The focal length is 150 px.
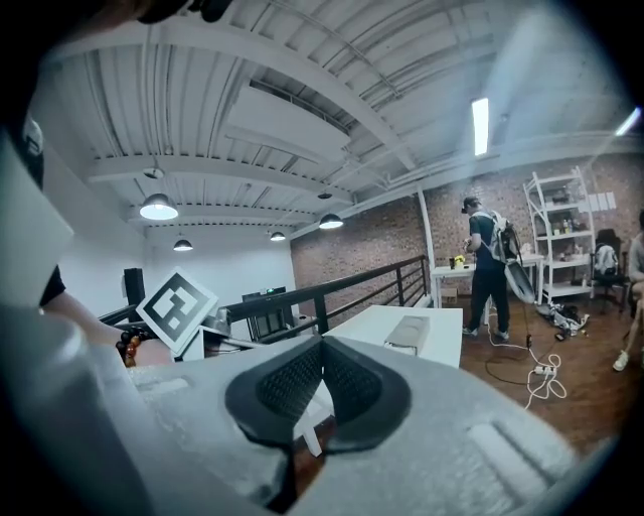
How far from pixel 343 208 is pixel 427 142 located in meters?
2.65

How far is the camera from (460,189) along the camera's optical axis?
2.15m

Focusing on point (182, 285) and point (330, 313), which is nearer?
point (182, 285)

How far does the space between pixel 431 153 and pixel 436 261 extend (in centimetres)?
212.8

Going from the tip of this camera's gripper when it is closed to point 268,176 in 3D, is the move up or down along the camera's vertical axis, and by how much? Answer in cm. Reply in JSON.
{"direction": "up", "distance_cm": 144.7}

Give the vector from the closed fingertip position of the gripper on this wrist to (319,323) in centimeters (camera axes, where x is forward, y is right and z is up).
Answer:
(83.8, -2.5, -36.1)

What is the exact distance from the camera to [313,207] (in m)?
4.40

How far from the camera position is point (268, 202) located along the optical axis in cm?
364.9

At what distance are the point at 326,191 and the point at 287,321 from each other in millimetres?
5836

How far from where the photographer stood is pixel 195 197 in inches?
102.03

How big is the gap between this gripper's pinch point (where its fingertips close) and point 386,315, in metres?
0.85

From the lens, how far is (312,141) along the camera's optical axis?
159.2 cm

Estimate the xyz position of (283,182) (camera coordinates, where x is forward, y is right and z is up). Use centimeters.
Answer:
(250.4, -73.1, 135.3)

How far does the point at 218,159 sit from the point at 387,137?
245.5 cm

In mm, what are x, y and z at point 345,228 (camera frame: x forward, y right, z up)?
(4248, 603, 869)

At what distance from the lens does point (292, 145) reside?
1704 mm

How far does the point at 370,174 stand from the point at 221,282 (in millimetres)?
5111

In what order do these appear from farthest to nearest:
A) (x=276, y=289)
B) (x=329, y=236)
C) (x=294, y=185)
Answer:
(x=276, y=289) > (x=329, y=236) > (x=294, y=185)

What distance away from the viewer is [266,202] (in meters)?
3.60

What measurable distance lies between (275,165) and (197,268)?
3958 millimetres

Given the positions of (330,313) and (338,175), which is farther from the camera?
(338,175)

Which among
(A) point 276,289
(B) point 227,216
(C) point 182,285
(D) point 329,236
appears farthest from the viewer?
(A) point 276,289

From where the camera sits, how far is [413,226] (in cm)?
292.6

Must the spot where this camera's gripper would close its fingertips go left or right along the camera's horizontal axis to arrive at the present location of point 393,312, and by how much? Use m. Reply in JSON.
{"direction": "right", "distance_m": 0.419}

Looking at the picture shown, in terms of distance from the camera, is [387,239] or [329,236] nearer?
[387,239]

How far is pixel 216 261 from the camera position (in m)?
4.31

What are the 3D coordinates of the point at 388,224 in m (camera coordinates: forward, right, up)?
(3.319, 1.487, 0.800)
